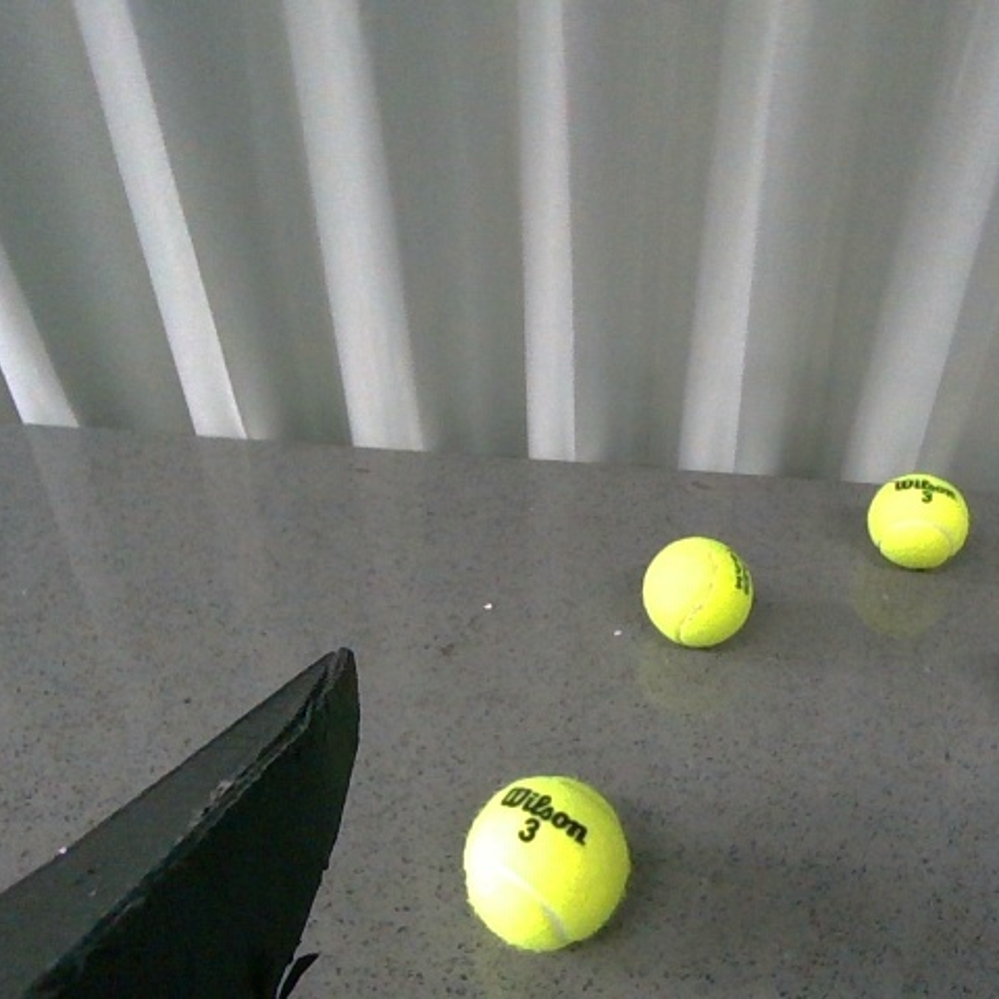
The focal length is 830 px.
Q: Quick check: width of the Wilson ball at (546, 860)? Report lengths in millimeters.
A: Something like 69 mm.
